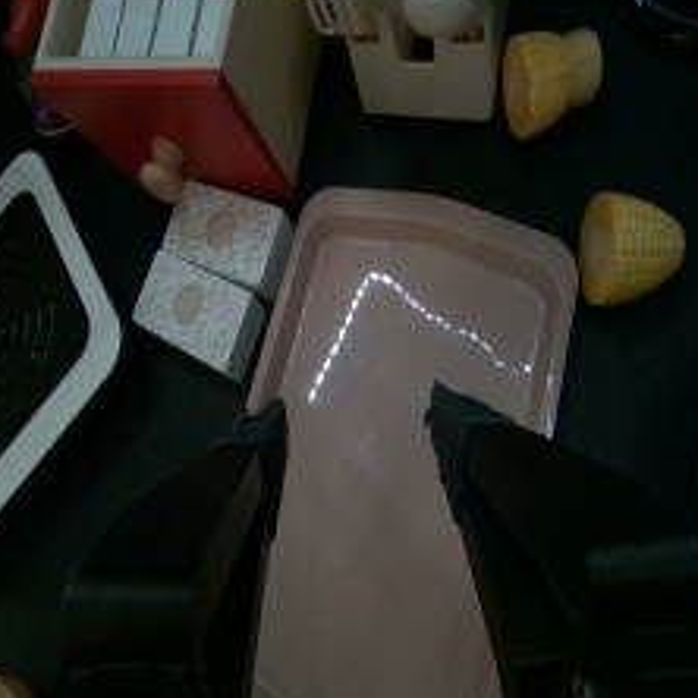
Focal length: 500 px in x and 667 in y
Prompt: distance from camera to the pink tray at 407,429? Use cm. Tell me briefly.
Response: Depth: 25.6 centimetres.

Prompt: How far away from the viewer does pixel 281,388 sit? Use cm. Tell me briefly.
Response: 27.7 centimetres from the camera.

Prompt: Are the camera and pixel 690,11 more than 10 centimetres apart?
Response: Yes.

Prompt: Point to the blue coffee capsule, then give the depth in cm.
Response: I don't see any blue coffee capsule in this image.

